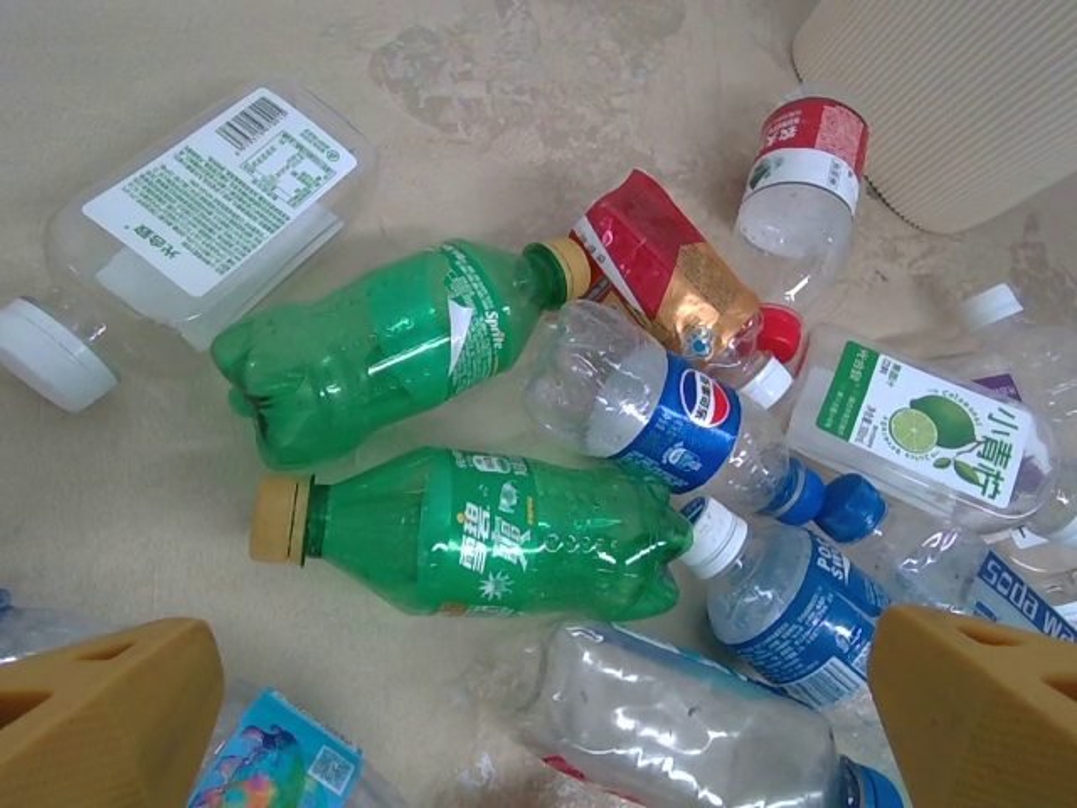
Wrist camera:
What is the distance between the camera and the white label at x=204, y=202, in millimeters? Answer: 249 millimeters
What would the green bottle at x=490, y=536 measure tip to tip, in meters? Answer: 0.155 meters
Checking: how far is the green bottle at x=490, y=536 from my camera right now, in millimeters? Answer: 221 millimeters
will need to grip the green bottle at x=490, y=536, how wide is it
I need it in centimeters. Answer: 5.5 centimeters
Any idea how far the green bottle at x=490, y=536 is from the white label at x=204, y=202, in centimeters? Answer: 16.7 centimeters
